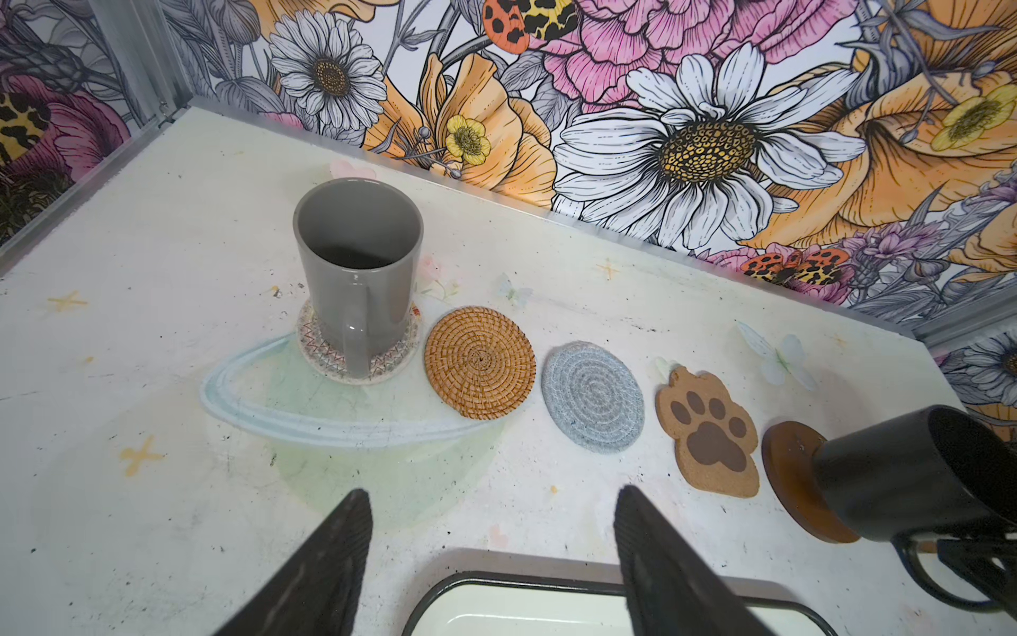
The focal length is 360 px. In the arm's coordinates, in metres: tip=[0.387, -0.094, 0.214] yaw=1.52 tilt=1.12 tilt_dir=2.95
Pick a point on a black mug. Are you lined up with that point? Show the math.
Black mug: pixel (916, 478)
Spot straight below the gripper: (412, 560)
Gap right in the image ≈ 0.364 m
Gap up in the image ≈ 0.046 m
Image right, in the arm's axes = (cos(yaw), sin(yaw)) = (cos(1.52), sin(1.52)) = (0.051, 0.999)
Image up, in the arm's axes = (-sin(yaw), cos(yaw)) = (-0.999, 0.051)
Move = gap right × image right + gap up × image up = 0.364 × (0.051, 0.999) + 0.046 × (-0.999, 0.051) = (-0.027, 0.366) m
Target = tip + move = (0.387, -0.094) + (-0.027, 0.366) = (0.360, 0.272) m
Length of the move = √((-0.027)² + 0.366²) = 0.367 m
Lined up (within 0.02 m)? 0.367 ≥ 0.02, so no
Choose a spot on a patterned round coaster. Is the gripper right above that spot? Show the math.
Patterned round coaster: pixel (478, 352)
Spot straight below the gripper: (412, 560)
Gap right in the image ≈ 0.042 m
Gap up in the image ≈ 0.157 m
Image right, in the arm's axes = (cos(yaw), sin(yaw)) = (cos(1.52), sin(1.52)) = (0.051, 0.999)
Image up, in the arm's axes = (-sin(yaw), cos(yaw)) = (-0.999, 0.051)
Move = gap right × image right + gap up × image up = 0.042 × (0.051, 0.999) + 0.157 × (-0.999, 0.051) = (-0.155, 0.050) m
Target = tip + move = (0.387, -0.094) + (-0.155, 0.050) = (0.232, -0.044) m
Length of the move = √((-0.155)² + 0.050²) = 0.163 m
Lined up (within 0.02 m)? 0.163 ≥ 0.02, so no
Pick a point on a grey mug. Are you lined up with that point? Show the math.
Grey mug: pixel (358, 223)
Spot straight below the gripper: (412, 560)
Gap right in the image ≈ -0.075 m
Gap up in the image ≈ 0.193 m
Image right, in the arm's axes = (cos(yaw), sin(yaw)) = (cos(1.52), sin(1.52)) = (0.051, 0.999)
Image up, in the arm's axes = (-sin(yaw), cos(yaw)) = (-0.999, 0.051)
Move = gap right × image right + gap up × image up = -0.075 × (0.051, 0.999) + 0.193 × (-0.999, 0.051) = (-0.197, -0.065) m
Target = tip + move = (0.387, -0.094) + (-0.197, -0.065) = (0.190, -0.159) m
Length of the move = √((-0.197)² + (-0.065)²) = 0.207 m
Lined up (within 0.02 m)? 0.207 ≥ 0.02, so no
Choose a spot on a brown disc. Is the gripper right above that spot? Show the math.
Brown disc: pixel (789, 444)
Spot straight below the gripper: (412, 560)
Gap right in the image ≈ 0.385 m
Gap up in the image ≈ 0.098 m
Image right, in the arm's axes = (cos(yaw), sin(yaw)) = (cos(1.52), sin(1.52)) = (0.051, 0.999)
Image up, in the arm's axes = (-sin(yaw), cos(yaw)) = (-0.999, 0.051)
Move = gap right × image right + gap up × image up = 0.385 × (0.051, 0.999) + 0.098 × (-0.999, 0.051) = (-0.078, 0.390) m
Target = tip + move = (0.387, -0.094) + (-0.078, 0.390) = (0.309, 0.296) m
Length of the move = √((-0.078)² + 0.390²) = 0.398 m
Lined up (within 0.02 m)? 0.398 ≥ 0.02, so no
